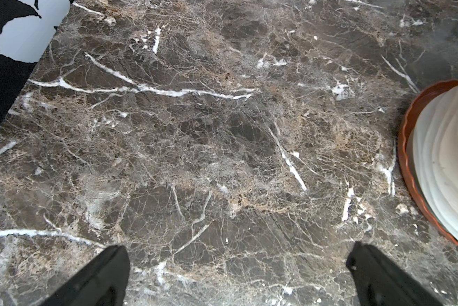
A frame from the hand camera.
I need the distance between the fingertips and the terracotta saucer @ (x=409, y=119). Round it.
31 centimeters.

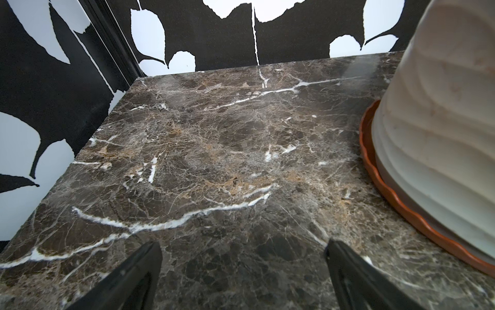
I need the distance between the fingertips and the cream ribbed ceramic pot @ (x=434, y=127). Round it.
15 centimeters.

